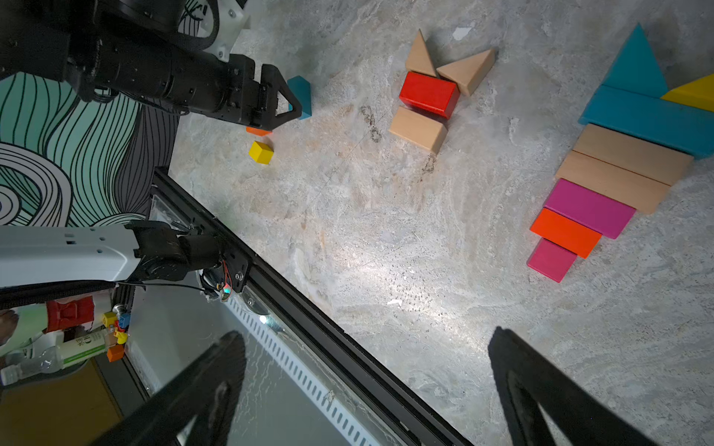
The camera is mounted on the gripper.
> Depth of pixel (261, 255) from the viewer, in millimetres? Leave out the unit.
445
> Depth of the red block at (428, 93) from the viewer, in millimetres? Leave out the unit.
285
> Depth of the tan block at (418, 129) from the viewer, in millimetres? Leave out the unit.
287
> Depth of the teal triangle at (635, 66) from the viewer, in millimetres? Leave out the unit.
207
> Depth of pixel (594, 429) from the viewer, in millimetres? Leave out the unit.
58
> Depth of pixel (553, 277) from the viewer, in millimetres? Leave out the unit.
243
